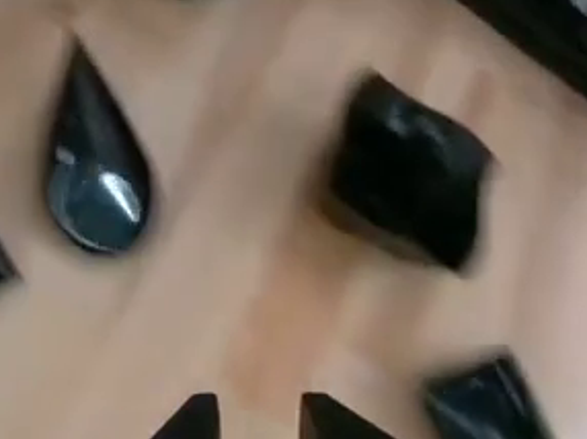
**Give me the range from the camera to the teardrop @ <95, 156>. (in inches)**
The depth of the teardrop @ <95, 156> is 10.7 in.

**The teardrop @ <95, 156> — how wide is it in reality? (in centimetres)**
To fit around the teardrop @ <95, 156>, the fingers should spread 3.5 cm.

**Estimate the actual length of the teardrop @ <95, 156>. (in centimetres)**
The actual length of the teardrop @ <95, 156> is close to 7.8 cm.

